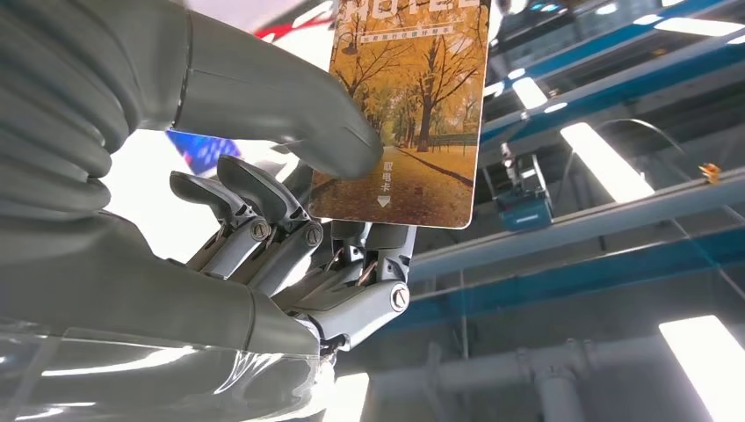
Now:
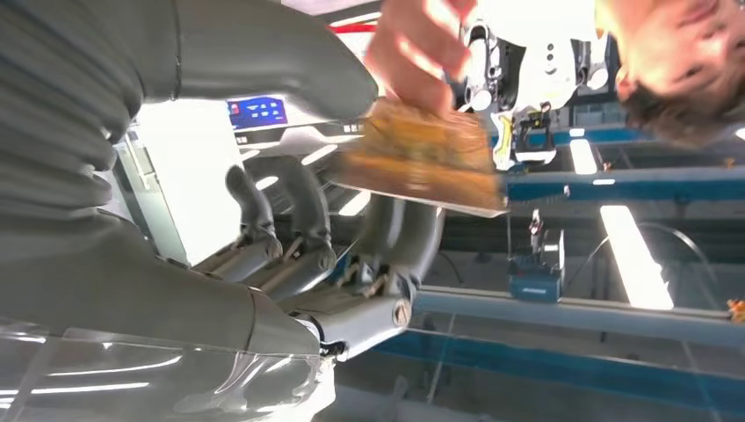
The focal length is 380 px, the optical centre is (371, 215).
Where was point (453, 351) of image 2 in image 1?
[472, 300]
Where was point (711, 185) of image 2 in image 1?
[651, 78]
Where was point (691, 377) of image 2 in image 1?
[691, 243]
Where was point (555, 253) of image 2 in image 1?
[534, 177]
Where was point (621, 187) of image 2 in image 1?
[573, 107]
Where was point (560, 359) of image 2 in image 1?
[571, 271]
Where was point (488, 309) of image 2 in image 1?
[491, 253]
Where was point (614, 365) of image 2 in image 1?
[621, 258]
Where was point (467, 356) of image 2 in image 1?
[487, 300]
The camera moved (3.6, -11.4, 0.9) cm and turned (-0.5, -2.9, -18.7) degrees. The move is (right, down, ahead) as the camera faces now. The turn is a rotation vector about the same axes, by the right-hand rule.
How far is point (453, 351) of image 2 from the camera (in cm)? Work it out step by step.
In image 1: (472, 300)
Lens distortion: small
Corrected for the turn = (472, 300) rotated by (0.5, 2.9, 18.7) degrees = (460, 329)
Shift in y = 329 - 351 = -22 px
Pixels from centre = 329 - 215 = 114 px
Depth = (focal length · move down - pixels from centre · move ahead) / shift = (380 · (-11.4) - 114 · 0.9) / (-22) = (-4332 - 102.6) / (-22) = -4434.6 / (-22) = 201.6 cm
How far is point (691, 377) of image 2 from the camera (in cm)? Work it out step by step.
In image 1: (691, 243)
Lens distortion: small
Corrected for the turn = (691, 243) rotated by (0.5, 2.9, 18.7) degrees = (697, 349)
Shift in y = 349 - 377 = -28 px
Pixels from centre = 349 - 215 = 134 px
Depth = (focal length · move down - pixels from centre · move ahead) / shift = (380 · (-11.4) - 134 · 0.9) / (-28) = (-4332 - 120.6) / (-28) = -4452.6 / (-28) = 159.0 cm
